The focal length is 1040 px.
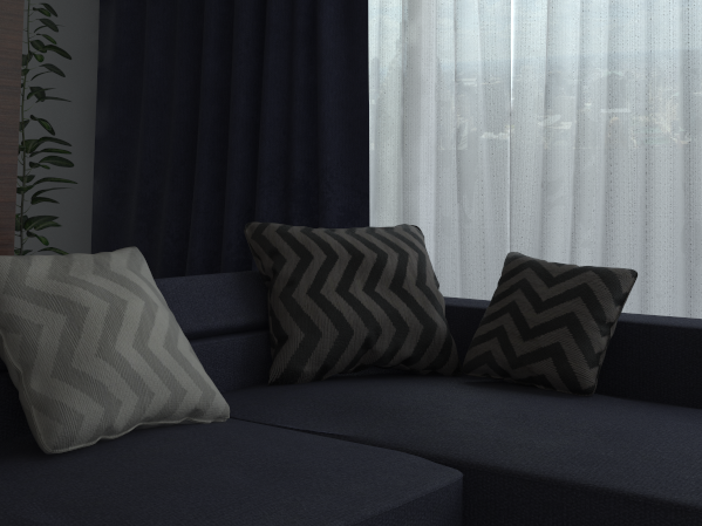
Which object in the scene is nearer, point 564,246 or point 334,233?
point 334,233

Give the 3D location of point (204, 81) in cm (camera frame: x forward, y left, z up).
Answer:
(447, 64, 79)

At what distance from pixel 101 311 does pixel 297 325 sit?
2.44 ft

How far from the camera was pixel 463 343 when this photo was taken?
10.3 ft

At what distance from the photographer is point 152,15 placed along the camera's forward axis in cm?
467

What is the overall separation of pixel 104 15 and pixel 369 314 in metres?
2.69

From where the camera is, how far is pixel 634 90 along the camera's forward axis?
11.4ft

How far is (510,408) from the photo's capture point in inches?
97.8

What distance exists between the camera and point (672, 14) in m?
3.39

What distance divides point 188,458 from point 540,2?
2285 millimetres

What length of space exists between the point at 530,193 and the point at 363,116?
0.75 meters

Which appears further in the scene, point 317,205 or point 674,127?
point 317,205

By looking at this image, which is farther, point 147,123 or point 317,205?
point 147,123

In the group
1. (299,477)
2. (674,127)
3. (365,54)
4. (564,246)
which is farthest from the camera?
(365,54)

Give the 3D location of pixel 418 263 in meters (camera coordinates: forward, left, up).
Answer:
(3.10, -0.20, 0.00)

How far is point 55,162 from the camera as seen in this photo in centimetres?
414

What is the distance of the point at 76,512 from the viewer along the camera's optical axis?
1.80 metres

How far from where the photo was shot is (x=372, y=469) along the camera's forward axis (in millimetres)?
2088

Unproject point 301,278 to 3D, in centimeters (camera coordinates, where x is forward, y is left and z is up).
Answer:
(296, 14, -4)

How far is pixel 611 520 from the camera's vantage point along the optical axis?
1994 mm

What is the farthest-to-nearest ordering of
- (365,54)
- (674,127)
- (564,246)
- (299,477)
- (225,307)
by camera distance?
(365,54), (564,246), (674,127), (225,307), (299,477)

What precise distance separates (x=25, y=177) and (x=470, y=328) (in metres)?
1.95

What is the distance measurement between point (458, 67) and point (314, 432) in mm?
1827
